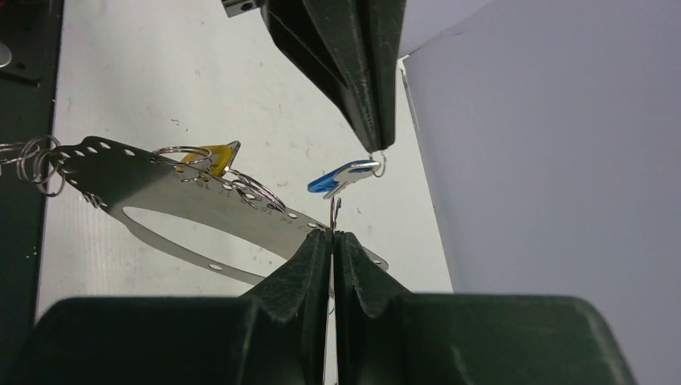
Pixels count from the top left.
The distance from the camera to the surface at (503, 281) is 0.728 meters.
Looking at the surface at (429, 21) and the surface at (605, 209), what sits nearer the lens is the surface at (605, 209).
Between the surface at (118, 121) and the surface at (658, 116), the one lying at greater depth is the surface at (658, 116).
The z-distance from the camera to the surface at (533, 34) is 0.732 meters.
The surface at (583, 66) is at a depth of 0.662 meters.
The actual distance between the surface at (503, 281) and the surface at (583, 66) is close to 0.452 meters.
